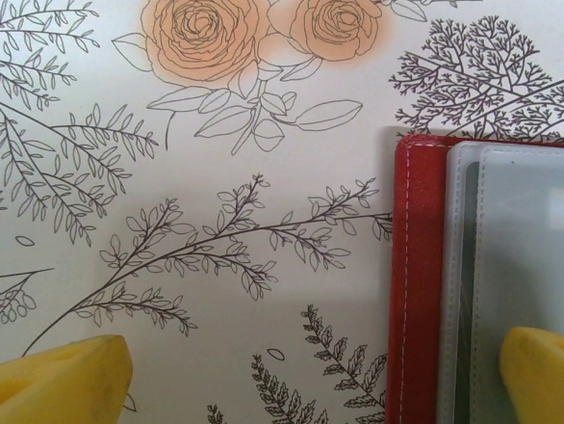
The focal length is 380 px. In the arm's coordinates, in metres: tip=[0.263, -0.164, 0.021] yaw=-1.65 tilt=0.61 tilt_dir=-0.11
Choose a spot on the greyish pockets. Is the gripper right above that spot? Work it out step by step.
Greyish pockets: pixel (535, 270)
Going straight down, the gripper lands at: (313, 342)
Gap right in the image ≈ 0.061 m
Gap up in the image ≈ 0.019 m
Image right, in the arm's axes = (cos(yaw), sin(yaw)) = (cos(-1.65), sin(-1.65)) = (-0.079, -0.997)
Image up, in the arm's axes = (-sin(yaw), cos(yaw)) = (0.997, -0.079)
Move = gap right × image right + gap up × image up = 0.061 × (-0.079, -0.997) + 0.019 × (0.997, -0.079) = (0.014, -0.062) m
Target = tip + move = (0.263, -0.164) + (0.014, -0.062) = (0.277, -0.226) m
Length of the move = √(0.014² + (-0.062)²) = 0.064 m
Lined up (within 0.02 m)? 0.064 ≥ 0.02, so no
